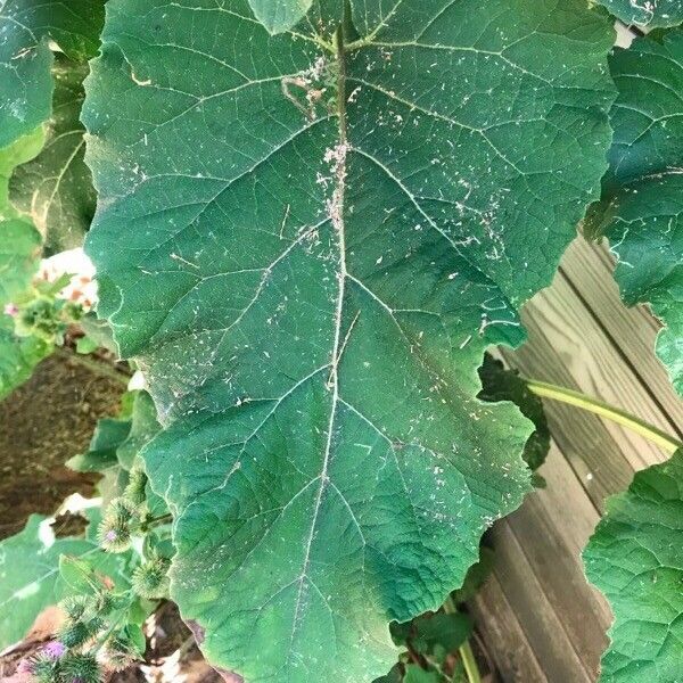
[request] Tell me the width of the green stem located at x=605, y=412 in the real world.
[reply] 1.1 centimeters
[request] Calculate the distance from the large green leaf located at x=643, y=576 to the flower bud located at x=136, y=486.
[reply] 38.9 centimeters
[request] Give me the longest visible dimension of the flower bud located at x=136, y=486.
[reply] 2.9 centimeters
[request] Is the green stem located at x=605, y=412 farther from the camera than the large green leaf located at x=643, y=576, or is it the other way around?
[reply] the green stem
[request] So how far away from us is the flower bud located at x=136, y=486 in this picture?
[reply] 100.9 centimeters
